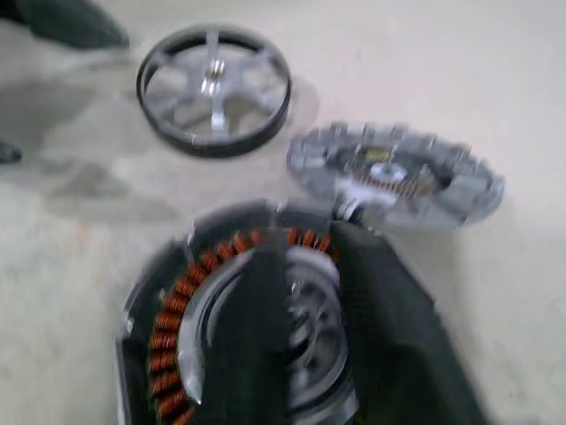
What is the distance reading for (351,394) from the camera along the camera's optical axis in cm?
7.9

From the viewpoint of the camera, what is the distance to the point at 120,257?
0.425ft

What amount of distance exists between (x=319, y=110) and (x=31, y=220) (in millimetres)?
141

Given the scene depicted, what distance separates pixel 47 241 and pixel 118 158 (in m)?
0.048

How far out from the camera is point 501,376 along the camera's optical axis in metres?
0.107

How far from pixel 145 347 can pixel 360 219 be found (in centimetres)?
7.1

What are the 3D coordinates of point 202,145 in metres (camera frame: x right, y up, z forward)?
(-0.034, 0.029, 0.154)

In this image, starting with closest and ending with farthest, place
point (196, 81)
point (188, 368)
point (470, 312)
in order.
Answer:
point (188, 368)
point (470, 312)
point (196, 81)

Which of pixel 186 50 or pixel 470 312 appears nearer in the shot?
pixel 470 312

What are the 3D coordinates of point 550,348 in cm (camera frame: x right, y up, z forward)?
(8.8, -4.4, 11.2)

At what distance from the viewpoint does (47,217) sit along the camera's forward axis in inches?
5.63

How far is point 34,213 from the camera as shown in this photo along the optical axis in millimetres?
144

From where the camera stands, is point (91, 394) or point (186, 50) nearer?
point (91, 394)

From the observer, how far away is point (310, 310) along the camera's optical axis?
0.091m

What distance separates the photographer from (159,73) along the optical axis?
7.59 inches

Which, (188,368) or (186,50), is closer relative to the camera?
(188,368)

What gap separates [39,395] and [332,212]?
0.102m

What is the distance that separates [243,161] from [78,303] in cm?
8.6

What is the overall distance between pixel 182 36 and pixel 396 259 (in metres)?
0.154

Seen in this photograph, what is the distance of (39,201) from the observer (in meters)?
0.148

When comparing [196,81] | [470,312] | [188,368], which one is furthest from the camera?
[196,81]

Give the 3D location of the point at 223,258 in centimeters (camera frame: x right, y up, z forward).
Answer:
(-1.6, -1.4, 10.4)

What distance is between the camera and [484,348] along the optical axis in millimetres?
112
